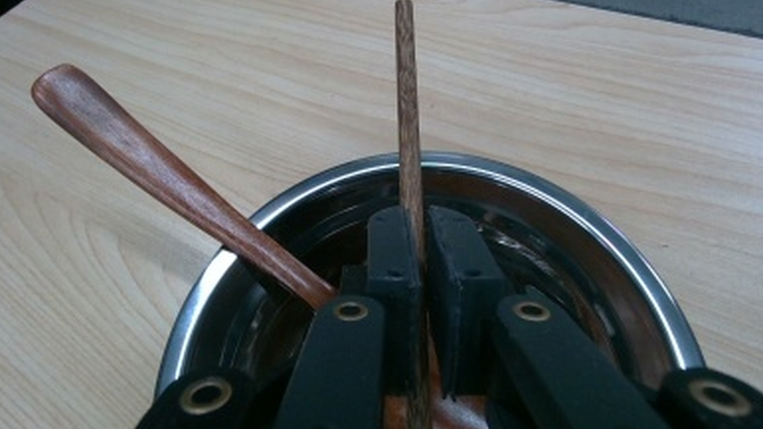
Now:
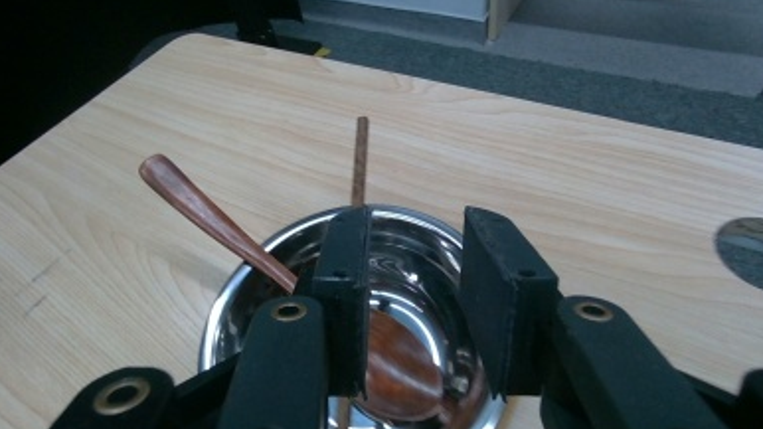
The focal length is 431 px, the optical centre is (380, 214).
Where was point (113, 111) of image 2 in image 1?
[36, 27]
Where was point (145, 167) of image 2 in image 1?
[41, 85]
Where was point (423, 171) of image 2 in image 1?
[472, 105]
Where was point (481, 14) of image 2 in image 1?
out of view
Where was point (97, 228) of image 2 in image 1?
[15, 187]
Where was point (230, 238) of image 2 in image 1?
[197, 207]
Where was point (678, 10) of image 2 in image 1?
out of view
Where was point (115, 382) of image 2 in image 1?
on the gripper
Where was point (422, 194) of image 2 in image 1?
[473, 138]
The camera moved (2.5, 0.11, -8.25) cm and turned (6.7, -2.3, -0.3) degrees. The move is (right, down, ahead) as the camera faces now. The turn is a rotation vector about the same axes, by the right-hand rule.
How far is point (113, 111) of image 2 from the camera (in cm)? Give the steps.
In image 1: (36, 27)
Lens distortion: small
Corrected for the turn = (36, 27) rotated by (-6.7, 2.3, 0.3) degrees = (78, 87)
Parallax in x = 78 - 113 = -35 px
Pixels from centre = 78 - 380 = -302 px
Depth = (focal length · move right - pixels from centre · move ahead) / parallax = (431 · 2.5 - (-302) · (-8.25)) / (-35) = (1077.5 - 2491.5) / (-35) = -1414 / (-35) = 40.4 cm
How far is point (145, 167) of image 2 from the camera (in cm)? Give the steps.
In image 1: (41, 85)
Lens distortion: small
Corrected for the turn = (41, 85) rotated by (-6.7, 2.3, 0.3) degrees = (77, 140)
Parallax in x = 77 - 145 = -68 px
Pixels from centre = 77 - 380 = -303 px
Depth = (focal length · move right - pixels from centre · move ahead) / parallax = (431 · 2.5 - (-303) · (-8.25)) / (-68) = (1077.5 - 2499.75) / (-68) = -1422.25 / (-68) = 20.9 cm
